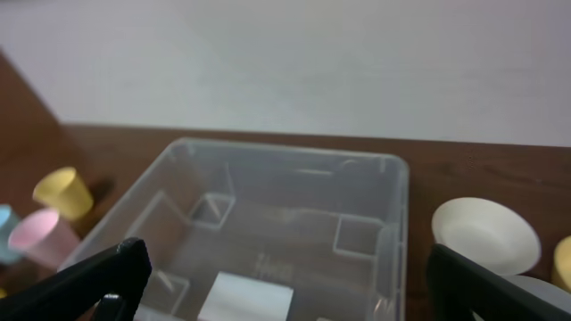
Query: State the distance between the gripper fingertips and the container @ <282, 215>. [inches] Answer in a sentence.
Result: It's 16.8 in.
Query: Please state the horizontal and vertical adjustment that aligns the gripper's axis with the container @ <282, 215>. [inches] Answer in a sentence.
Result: Move the gripper 0.1 in to the left and 9.2 in down.
